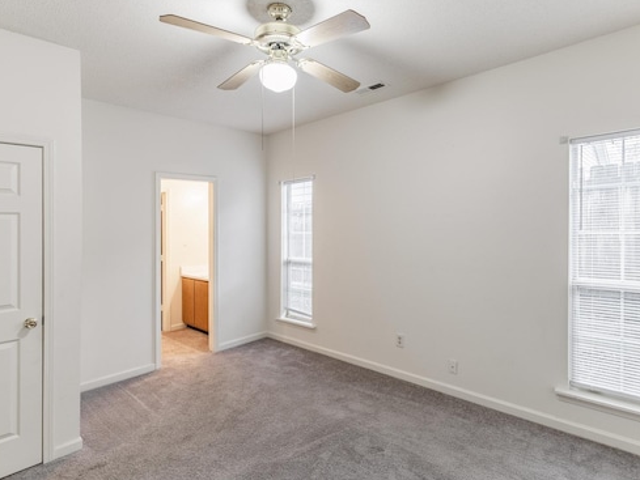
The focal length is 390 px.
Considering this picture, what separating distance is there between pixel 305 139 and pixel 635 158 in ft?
10.7

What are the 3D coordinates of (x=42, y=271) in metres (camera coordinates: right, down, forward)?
(-1.78, 0.20, 2.59)

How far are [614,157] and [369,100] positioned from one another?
7.07ft

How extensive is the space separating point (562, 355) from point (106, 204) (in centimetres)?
417

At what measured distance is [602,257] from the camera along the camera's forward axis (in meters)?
2.55

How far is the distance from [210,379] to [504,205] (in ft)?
10.3

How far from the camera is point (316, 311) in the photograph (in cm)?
463

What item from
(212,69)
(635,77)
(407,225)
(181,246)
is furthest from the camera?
(181,246)

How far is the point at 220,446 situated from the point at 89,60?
9.54 ft

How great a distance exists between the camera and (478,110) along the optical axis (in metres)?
3.16

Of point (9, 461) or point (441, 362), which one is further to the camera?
point (441, 362)

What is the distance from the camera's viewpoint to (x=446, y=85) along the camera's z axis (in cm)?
337

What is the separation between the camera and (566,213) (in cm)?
269

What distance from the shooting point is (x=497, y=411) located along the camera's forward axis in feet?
9.97

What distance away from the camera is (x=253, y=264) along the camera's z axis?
16.9 feet

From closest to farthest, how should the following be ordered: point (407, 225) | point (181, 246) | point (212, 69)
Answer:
point (212, 69)
point (407, 225)
point (181, 246)

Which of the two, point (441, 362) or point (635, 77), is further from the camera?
point (441, 362)

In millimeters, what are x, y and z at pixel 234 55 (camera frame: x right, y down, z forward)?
(-608, -1332, 2840)

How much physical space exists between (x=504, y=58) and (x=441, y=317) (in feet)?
7.10

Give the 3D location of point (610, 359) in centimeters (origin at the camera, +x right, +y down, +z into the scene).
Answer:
(196, 80, 251)

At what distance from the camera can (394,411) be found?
3105mm

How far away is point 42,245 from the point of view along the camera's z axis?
8.50ft
